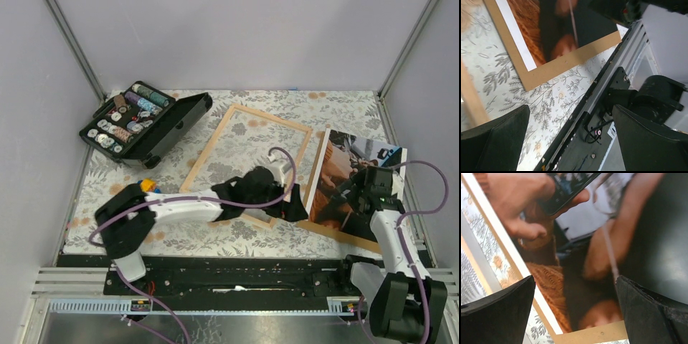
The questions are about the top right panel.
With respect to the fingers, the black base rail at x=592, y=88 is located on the right.
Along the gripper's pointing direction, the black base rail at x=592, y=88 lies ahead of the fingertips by 14.2 centimeters.
